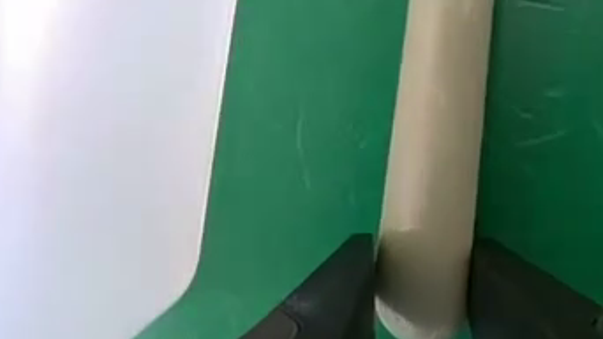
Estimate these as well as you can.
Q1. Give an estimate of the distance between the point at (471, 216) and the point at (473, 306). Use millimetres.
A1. ~16 millimetres.

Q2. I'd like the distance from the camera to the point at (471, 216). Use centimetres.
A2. ~9.8 centimetres.

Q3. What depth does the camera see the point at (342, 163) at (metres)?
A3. ~0.116 metres.

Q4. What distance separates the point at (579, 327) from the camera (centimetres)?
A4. ~6.6 centimetres.

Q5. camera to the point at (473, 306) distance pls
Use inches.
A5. ~3.8 inches.

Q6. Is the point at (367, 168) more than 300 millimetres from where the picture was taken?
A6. No.

